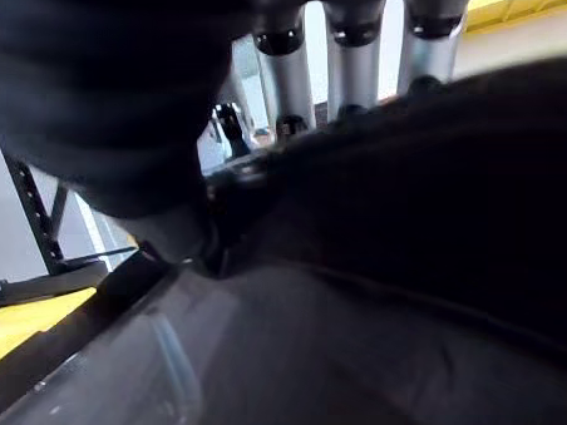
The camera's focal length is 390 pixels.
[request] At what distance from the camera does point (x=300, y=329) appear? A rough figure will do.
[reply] ~88 mm
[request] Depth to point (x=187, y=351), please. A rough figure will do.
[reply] ~94 mm
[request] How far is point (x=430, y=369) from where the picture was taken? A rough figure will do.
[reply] ~75 mm
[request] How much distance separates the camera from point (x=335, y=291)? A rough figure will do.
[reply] ~92 mm
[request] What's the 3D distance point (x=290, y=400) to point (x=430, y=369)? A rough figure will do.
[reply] ~29 mm
